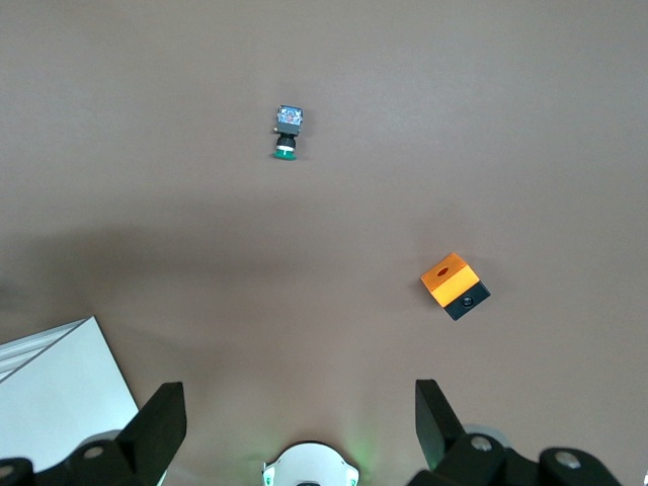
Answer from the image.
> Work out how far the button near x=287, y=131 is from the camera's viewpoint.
24 in
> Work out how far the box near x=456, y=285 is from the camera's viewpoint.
24 in
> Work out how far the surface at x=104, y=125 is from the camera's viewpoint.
25 in
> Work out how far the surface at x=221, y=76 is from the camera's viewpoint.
24 in
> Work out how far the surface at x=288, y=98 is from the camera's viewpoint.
24 in
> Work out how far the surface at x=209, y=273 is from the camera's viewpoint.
27 in
